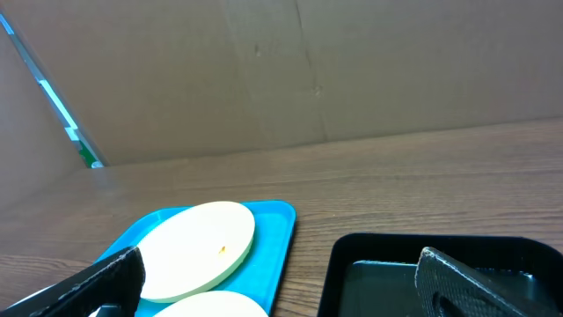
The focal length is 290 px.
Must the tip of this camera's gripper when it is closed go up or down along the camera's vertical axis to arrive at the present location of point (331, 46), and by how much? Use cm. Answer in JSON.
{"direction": "up", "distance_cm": 24.8}

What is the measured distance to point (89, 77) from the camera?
78.4 cm

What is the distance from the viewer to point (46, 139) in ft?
3.055

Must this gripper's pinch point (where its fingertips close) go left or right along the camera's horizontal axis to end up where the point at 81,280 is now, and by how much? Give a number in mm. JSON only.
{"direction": "left", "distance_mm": 48}

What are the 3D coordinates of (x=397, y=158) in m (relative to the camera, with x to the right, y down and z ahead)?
(0.209, 0.003, 0.503)

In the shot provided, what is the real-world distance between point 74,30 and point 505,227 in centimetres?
95.8

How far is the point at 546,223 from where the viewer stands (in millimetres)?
303

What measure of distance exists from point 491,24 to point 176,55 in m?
0.613

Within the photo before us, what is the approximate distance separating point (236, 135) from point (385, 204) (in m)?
0.427

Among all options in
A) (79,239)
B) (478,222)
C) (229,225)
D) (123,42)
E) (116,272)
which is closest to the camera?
(116,272)

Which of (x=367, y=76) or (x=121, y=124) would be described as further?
(x=121, y=124)

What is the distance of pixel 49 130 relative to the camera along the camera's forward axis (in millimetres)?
944

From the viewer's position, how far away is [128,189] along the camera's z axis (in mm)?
705

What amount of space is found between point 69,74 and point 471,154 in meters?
0.998

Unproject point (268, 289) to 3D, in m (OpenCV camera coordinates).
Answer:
(-0.011, 0.147, 0.317)

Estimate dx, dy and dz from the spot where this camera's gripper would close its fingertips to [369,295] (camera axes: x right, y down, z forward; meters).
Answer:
(0.088, 0.098, 0.179)

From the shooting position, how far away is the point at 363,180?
0.470 meters

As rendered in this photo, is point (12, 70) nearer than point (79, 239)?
No

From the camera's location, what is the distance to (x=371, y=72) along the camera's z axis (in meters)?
0.549

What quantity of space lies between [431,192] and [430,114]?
8.72 inches

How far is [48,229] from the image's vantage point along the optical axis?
61.4 cm

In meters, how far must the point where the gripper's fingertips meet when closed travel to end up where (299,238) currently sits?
0.299

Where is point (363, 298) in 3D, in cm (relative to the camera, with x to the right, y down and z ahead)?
(8.2, 13.5, 27.3)

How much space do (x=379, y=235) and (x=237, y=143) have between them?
0.495 m

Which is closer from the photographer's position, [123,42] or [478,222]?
[478,222]

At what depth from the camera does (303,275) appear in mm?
326

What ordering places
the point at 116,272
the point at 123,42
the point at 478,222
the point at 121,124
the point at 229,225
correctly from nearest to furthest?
1. the point at 116,272
2. the point at 478,222
3. the point at 229,225
4. the point at 123,42
5. the point at 121,124
